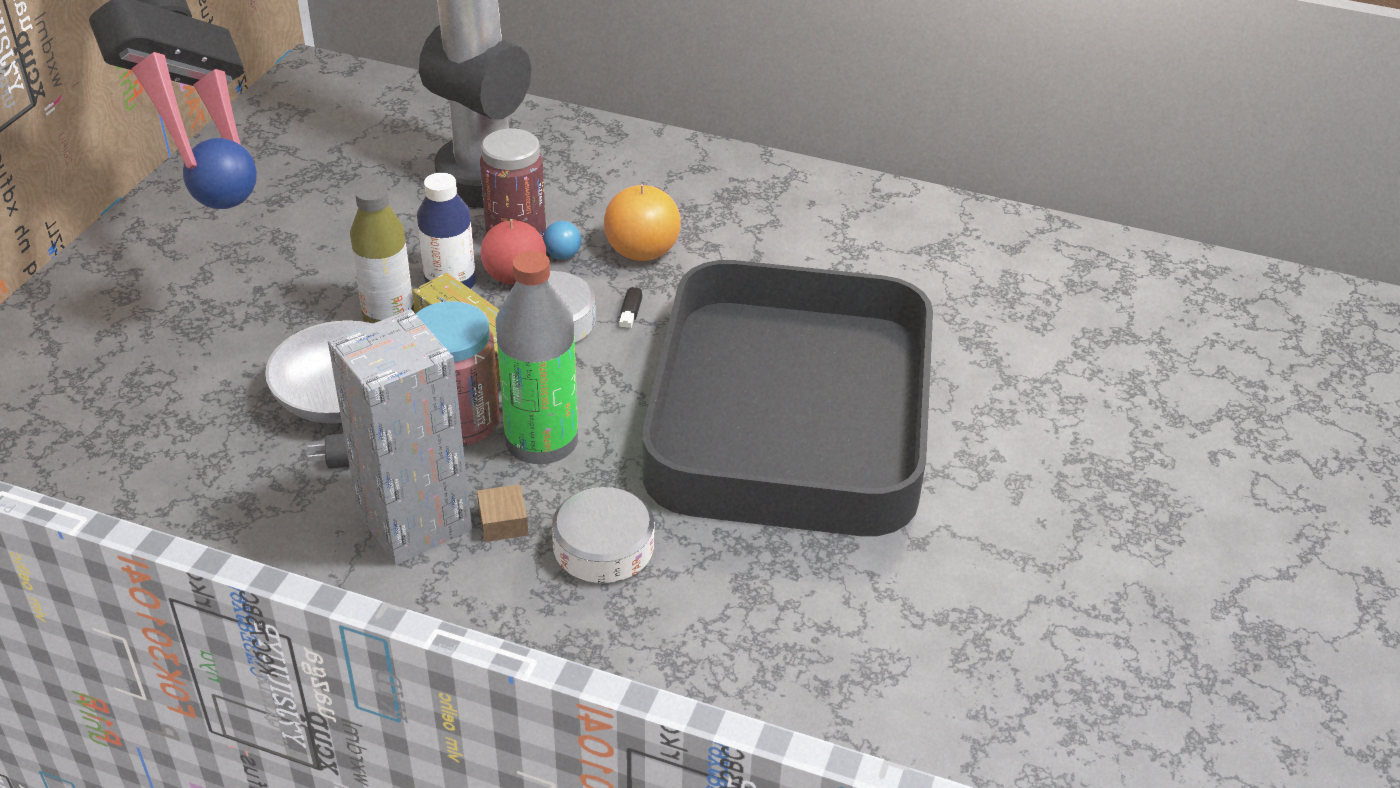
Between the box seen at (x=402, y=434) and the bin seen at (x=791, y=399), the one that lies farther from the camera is the bin.
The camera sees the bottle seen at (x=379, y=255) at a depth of 1.5 meters.
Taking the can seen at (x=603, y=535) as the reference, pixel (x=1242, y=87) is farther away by 0.3 meters.
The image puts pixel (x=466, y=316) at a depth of 1.4 meters.
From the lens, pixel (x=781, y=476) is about 1.4 meters away.
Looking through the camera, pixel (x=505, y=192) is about 1.6 meters away.
